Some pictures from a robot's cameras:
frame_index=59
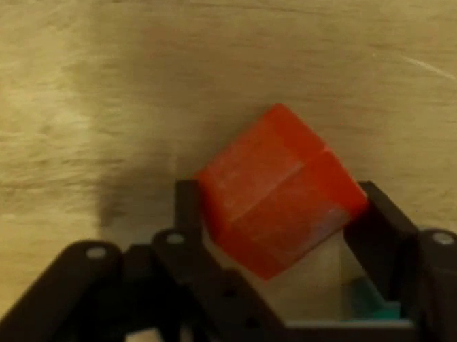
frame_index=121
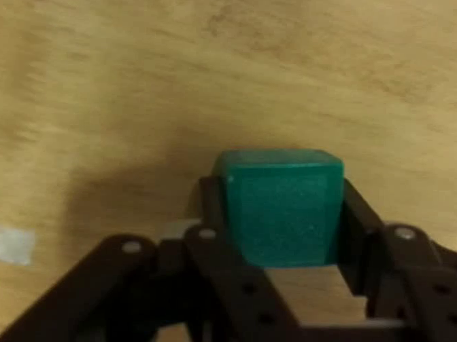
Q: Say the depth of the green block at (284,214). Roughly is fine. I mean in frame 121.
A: ~15 cm.
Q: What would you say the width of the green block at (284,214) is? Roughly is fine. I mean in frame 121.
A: ~3 cm.
